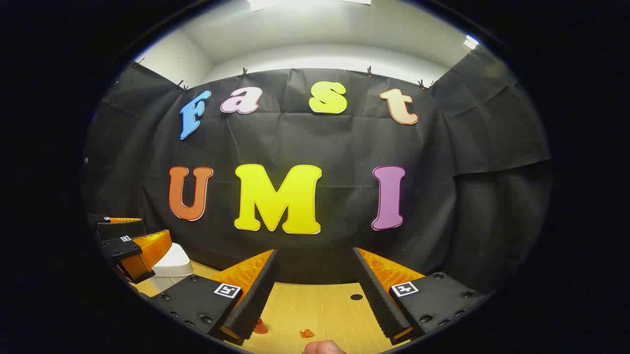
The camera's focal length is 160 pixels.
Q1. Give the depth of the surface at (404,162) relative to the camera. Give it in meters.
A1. around 0.625 m

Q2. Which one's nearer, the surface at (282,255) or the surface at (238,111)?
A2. the surface at (282,255)

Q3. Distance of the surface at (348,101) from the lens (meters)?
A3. around 0.701 m

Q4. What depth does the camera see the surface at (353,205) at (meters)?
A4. around 0.562 m

